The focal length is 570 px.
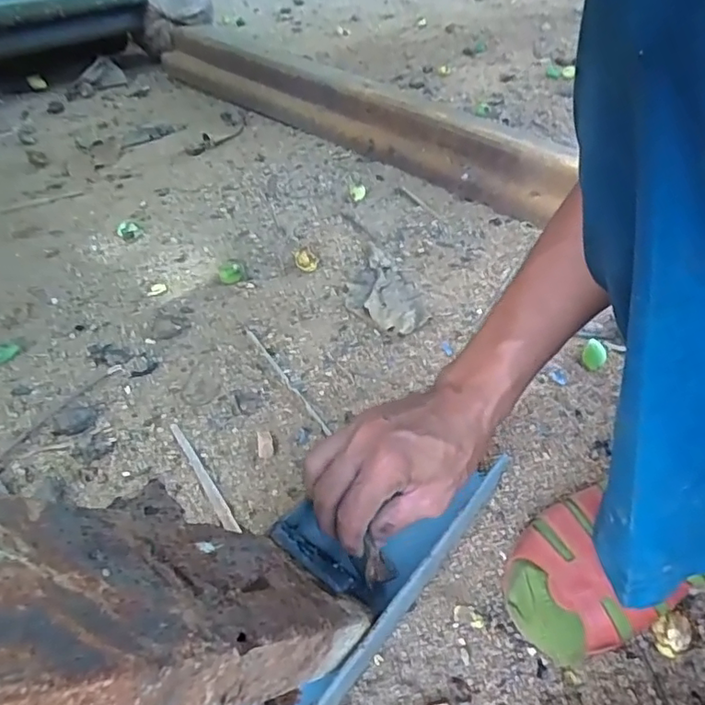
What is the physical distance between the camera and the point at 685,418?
234 mm

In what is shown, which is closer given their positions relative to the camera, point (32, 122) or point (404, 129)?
point (404, 129)

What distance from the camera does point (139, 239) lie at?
28.16 inches

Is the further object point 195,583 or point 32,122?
point 32,122

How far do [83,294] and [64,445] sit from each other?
21.4 cm

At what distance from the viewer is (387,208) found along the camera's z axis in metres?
0.77

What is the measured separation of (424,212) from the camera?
769 millimetres

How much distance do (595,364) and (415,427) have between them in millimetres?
291

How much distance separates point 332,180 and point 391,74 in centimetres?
48.2

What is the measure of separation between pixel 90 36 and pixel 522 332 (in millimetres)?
1140

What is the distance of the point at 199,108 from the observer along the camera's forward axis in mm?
1062

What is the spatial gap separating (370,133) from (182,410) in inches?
22.10

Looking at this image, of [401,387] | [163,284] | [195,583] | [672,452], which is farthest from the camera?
[163,284]

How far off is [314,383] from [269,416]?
0.06 m

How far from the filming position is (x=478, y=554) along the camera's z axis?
431mm

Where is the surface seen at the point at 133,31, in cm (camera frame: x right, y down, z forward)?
(-45.9, -67.4, 120.2)

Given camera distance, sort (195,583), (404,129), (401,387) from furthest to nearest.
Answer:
(404,129) > (401,387) > (195,583)

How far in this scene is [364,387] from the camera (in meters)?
0.55

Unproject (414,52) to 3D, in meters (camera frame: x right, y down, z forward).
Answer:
(0.142, -0.688, 1.309)

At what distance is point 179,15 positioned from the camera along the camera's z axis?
1165 mm

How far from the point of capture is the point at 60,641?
13.9 cm

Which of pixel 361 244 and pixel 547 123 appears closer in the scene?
pixel 361 244

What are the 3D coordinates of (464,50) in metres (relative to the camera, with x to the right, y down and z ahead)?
(0.261, -0.705, 1.334)
